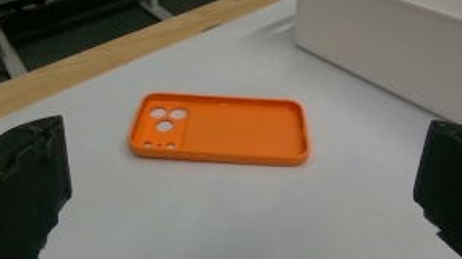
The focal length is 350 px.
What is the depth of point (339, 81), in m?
0.367
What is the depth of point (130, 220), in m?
0.252
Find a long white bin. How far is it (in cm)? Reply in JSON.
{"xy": [436, 31], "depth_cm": 28.3}
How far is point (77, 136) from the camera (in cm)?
31.7
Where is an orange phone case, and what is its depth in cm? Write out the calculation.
Position in the image: (203, 128)
Edges: (133, 123), (307, 134)
Size in pixels = √((307 - 133)² + (134 - 123)²) = 174 px
Physical size ≈ 15.5 cm
Depth = focal length × physical size / size in pixels = 350 × 15.5 / 174 = 31.2 cm
